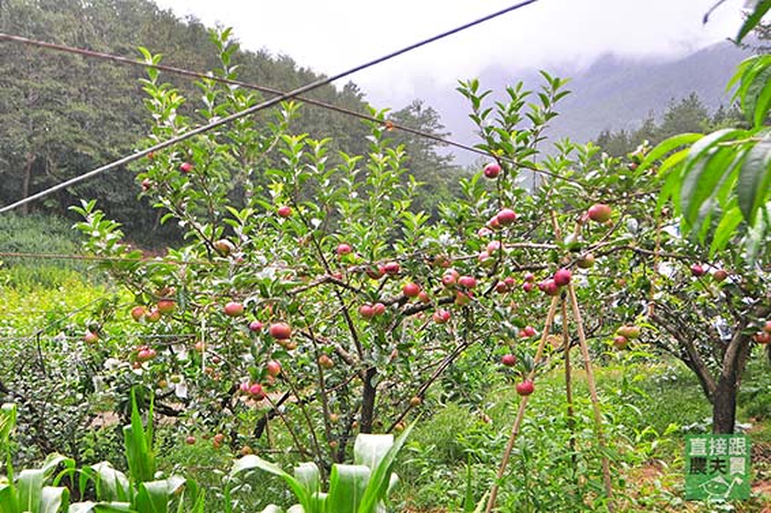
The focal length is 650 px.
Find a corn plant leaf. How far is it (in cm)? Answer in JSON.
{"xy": [273, 470], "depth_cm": 221.8}
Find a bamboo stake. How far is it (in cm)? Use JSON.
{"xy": [593, 396], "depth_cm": 252.3}
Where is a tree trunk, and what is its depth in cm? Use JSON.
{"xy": [729, 384], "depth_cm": 485.5}
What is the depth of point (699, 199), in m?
1.319
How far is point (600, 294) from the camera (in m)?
3.832
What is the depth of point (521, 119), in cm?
327.5
